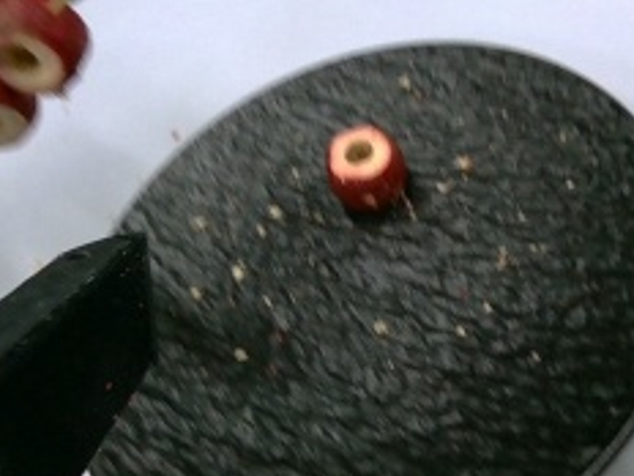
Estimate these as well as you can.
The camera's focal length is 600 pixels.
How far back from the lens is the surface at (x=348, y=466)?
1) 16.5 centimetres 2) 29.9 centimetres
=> 1
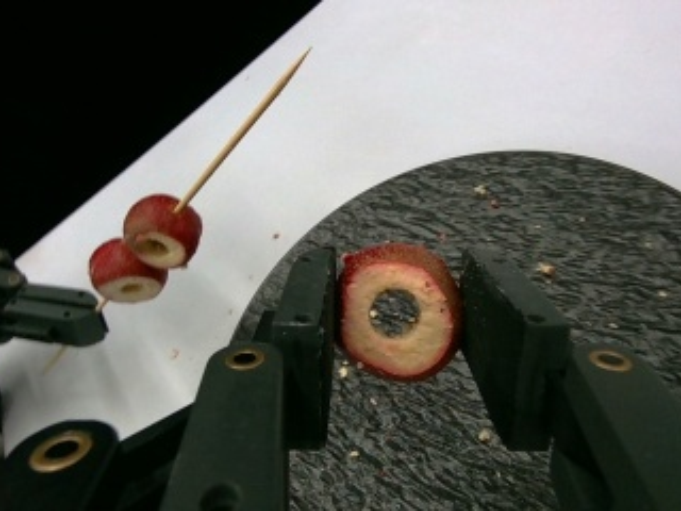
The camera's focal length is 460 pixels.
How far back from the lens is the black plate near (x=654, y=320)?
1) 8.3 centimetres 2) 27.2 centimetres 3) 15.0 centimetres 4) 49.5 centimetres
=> 3
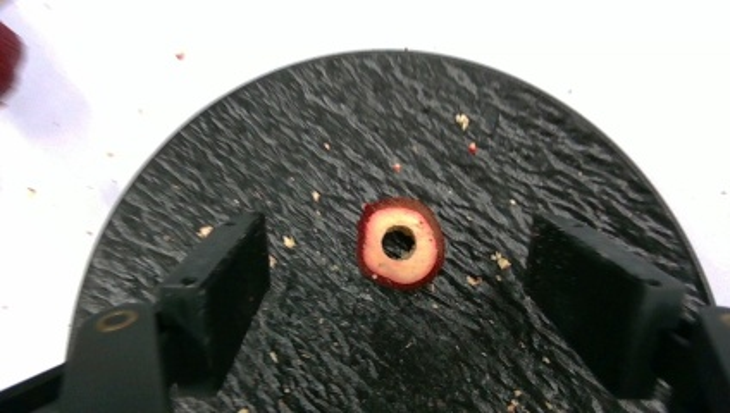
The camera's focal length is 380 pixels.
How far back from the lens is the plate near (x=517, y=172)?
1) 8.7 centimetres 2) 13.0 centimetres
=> 2
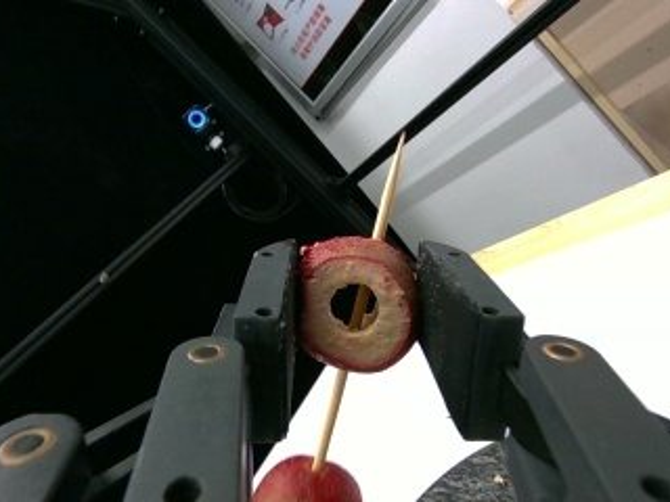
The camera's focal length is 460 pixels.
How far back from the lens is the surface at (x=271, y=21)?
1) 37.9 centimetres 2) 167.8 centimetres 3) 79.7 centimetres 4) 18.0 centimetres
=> 2
